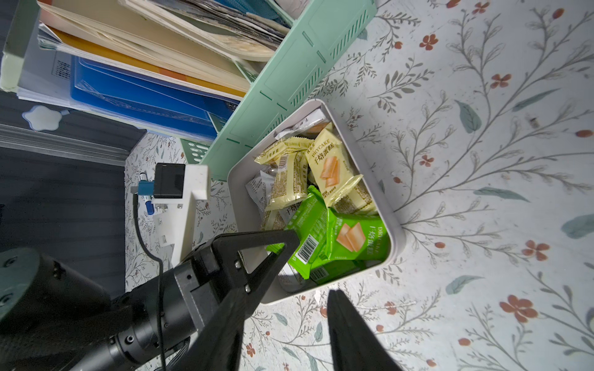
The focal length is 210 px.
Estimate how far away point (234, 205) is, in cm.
31.0
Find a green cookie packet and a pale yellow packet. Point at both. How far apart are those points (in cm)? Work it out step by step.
Green cookie packet: at (357, 238), depth ≈ 21.3 cm
Pale yellow packet: at (291, 144), depth ≈ 26.0 cm
Offset across the image ≈ 11.8 cm
Depth offset = 26.0 − 21.3 = 4.7 cm
Total distance = √(offset across the image² + depth offset²) = √(11.8² + 4.7²) = 12.7 cm
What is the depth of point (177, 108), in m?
0.280
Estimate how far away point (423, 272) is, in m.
0.211
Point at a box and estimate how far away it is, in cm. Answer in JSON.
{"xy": [246, 168], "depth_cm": 32.7}
